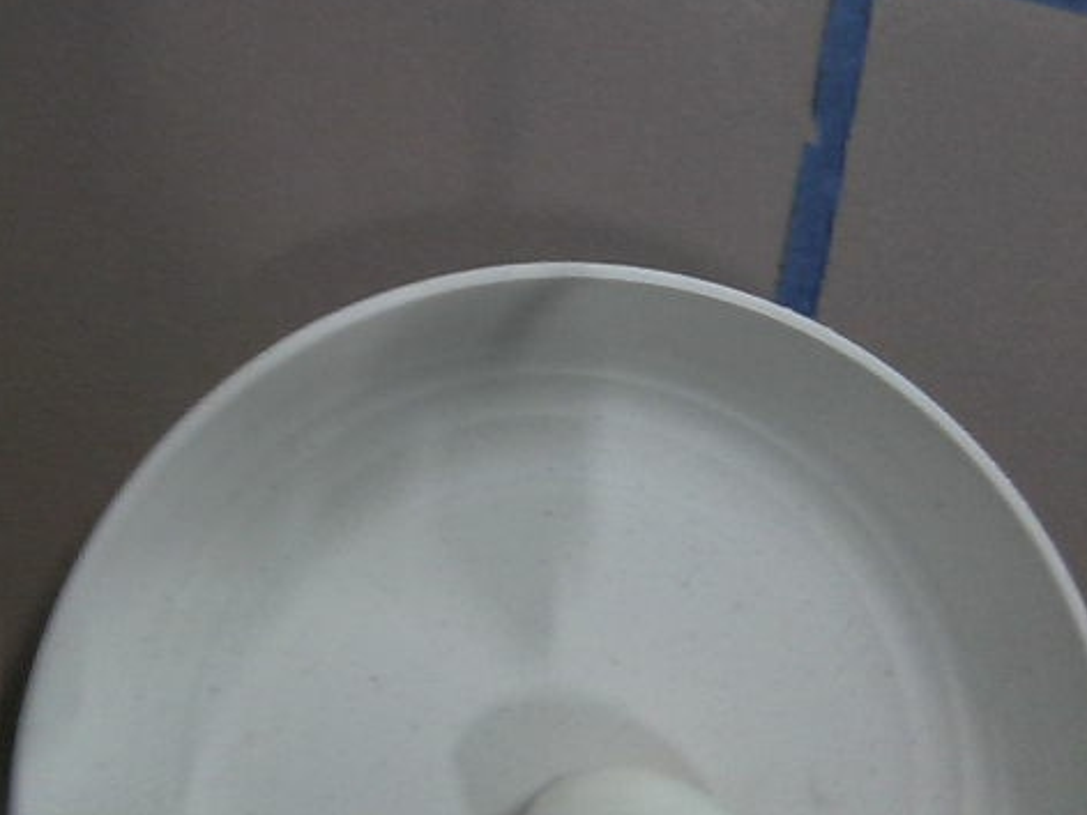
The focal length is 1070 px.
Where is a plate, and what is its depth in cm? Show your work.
Location: (229, 549)
Edges: (70, 576), (1069, 576)
Size in the image = 1069 - 70 = 999 px
True size ≈ 19.2 cm
Depth = focal length × true size / size in the image = 1070 × 19.2 / 999 = 20.6 cm
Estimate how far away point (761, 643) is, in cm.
22.1
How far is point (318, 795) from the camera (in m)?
0.212
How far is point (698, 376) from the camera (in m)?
0.218
